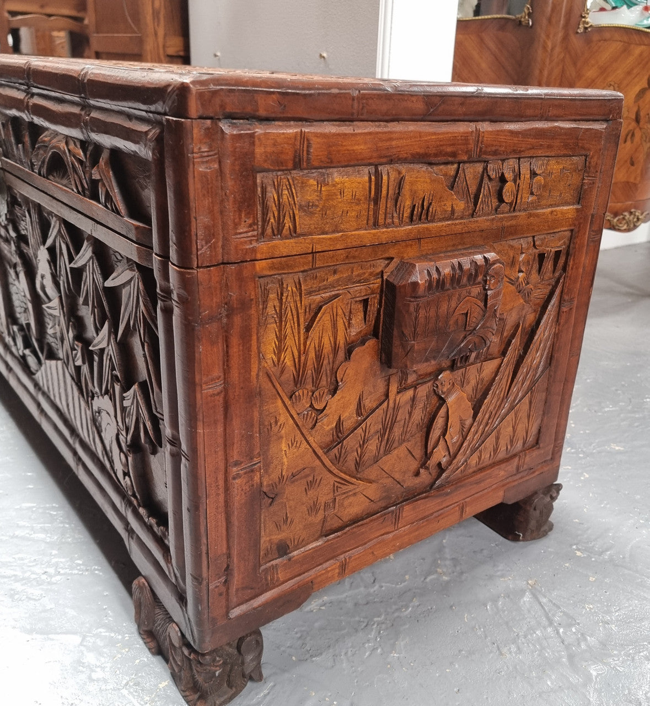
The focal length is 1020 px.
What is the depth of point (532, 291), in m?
1.201
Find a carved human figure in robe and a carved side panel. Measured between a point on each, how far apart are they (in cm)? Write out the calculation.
Carved human figure in robe: pixel (447, 423), depth ≈ 118.2 cm
Carved side panel: pixel (413, 193), depth ≈ 104.1 cm
Difference in the image plane ≈ 24.9 cm
Depth difference = 118.2 − 104.1 = 14.1 cm
Total distance = √(difference in the image plane² + depth difference²) = √(24.9² + 14.1²) = 28.6 cm
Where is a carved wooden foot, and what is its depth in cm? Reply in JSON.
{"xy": [524, 515], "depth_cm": 135.1}
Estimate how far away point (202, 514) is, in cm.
100.5
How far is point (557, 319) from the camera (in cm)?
124.7
